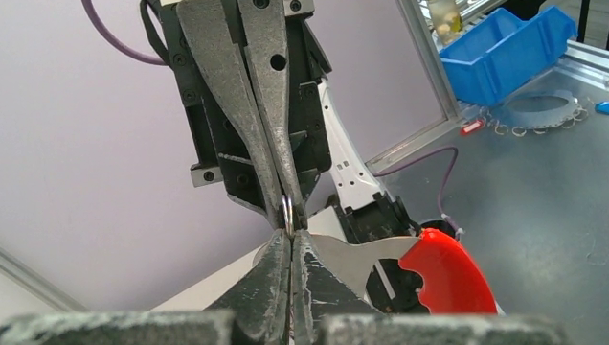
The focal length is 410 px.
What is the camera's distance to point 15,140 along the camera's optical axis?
2.653ft

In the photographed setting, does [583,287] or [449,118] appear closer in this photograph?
[583,287]

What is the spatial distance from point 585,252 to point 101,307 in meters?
1.047

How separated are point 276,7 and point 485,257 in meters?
0.544

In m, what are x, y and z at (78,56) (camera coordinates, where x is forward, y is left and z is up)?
(0.759, 0.421, 0.215)

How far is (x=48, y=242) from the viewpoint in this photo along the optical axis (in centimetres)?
92.4

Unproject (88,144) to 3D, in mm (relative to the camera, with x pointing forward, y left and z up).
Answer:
(837, 445, 58)

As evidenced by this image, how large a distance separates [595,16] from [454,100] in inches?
66.96

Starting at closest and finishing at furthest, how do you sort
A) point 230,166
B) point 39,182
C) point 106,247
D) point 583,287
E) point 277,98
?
point 277,98 → point 230,166 → point 583,287 → point 39,182 → point 106,247

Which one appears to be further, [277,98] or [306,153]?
[306,153]

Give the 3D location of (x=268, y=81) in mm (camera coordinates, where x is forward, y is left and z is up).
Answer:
(185, 16, 40)

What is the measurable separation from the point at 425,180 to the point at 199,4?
27.13 inches

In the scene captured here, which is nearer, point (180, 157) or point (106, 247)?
point (180, 157)

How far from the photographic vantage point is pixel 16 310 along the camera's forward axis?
2.908 ft

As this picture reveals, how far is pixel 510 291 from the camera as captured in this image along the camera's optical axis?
0.555 m

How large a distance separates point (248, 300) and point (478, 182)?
72.9 centimetres

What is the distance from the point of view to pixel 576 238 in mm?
562

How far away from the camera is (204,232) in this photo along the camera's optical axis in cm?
97.6

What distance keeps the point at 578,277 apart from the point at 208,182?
1.689ft

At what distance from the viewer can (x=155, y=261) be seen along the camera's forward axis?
0.993m

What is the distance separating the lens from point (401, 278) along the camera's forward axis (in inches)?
25.73

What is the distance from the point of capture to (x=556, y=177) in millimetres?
656

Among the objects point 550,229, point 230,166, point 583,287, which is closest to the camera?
point 230,166
